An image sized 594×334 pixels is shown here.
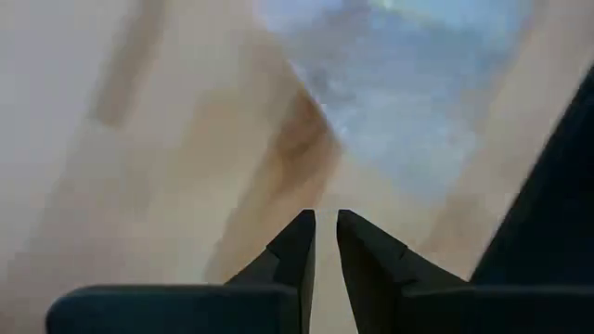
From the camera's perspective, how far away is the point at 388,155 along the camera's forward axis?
212 mm

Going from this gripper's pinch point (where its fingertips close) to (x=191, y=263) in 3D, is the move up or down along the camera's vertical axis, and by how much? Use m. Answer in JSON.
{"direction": "down", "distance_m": 0.040}

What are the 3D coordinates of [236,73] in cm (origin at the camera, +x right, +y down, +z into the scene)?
(-3.7, -5.6, 17.4)

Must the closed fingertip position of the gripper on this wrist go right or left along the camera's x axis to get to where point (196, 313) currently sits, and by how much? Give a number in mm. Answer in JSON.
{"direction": "left", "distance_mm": 22}

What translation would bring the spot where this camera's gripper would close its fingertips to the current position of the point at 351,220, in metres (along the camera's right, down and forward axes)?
(0.006, -0.003, -0.015)

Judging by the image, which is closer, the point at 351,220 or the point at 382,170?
the point at 351,220

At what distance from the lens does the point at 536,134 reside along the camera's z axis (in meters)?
0.247

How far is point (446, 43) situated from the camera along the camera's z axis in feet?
0.679

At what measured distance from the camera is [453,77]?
21.4 cm

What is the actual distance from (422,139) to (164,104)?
0.173 metres

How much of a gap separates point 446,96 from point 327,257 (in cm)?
14.5

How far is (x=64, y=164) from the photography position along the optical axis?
0.527 ft

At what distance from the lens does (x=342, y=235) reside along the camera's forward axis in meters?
0.096

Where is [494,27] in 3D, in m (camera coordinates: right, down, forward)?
(0.141, -0.103, 0.215)

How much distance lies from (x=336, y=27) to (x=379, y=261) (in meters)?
0.159

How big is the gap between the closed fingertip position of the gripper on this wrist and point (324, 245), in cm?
10.8

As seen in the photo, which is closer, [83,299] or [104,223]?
[83,299]

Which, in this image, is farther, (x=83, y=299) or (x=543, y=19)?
(x=543, y=19)

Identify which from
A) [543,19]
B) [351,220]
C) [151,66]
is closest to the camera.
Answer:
[351,220]

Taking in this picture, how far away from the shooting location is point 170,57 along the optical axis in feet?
0.534

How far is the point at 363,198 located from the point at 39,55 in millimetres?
202

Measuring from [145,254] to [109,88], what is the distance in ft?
0.318

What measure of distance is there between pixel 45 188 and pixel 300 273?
0.554 ft

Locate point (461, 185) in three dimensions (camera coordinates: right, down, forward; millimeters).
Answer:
(129, 12, 237)

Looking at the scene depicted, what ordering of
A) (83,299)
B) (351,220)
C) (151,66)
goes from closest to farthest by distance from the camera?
(83,299) < (351,220) < (151,66)

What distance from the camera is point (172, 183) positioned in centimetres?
17.7

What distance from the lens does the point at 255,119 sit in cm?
18.2
